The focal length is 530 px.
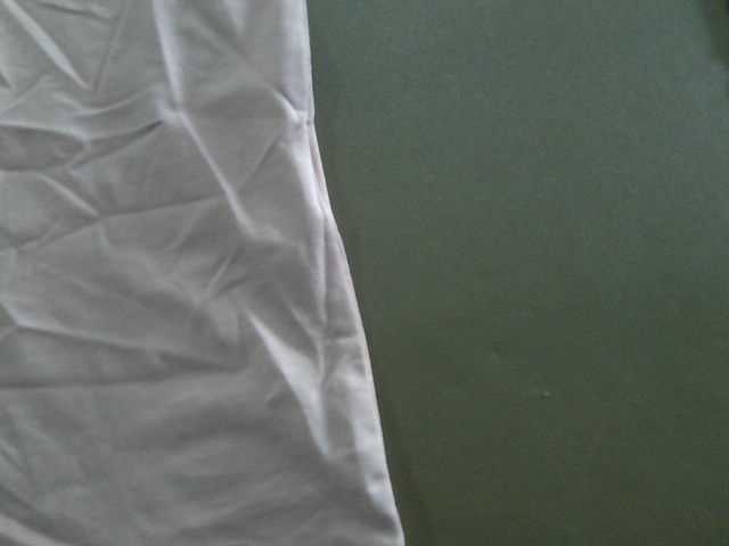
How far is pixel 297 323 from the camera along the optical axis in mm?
154

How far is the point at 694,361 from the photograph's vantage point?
0.488 feet

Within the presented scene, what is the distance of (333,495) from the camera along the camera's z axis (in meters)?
0.147

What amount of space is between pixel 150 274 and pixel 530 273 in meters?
0.113

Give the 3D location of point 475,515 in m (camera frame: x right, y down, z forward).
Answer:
(0.030, 0.067, 0.145)

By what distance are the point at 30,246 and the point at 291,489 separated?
0.109 metres

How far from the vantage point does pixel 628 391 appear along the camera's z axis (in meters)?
0.148

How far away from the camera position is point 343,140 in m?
0.163

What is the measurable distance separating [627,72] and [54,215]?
18.3 cm

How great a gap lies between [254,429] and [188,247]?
0.189 feet

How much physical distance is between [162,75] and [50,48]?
1.57 inches

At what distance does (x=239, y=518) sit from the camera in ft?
0.483

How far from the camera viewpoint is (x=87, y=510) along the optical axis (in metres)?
0.149

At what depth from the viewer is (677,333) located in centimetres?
15.0

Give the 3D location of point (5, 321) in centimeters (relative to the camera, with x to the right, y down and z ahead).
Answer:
(-10.9, 1.5, 15.9)

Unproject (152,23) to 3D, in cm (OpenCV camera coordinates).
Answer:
(-7.0, -8.1, 17.2)

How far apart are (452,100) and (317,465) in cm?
11.6

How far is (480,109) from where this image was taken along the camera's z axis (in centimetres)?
16.3
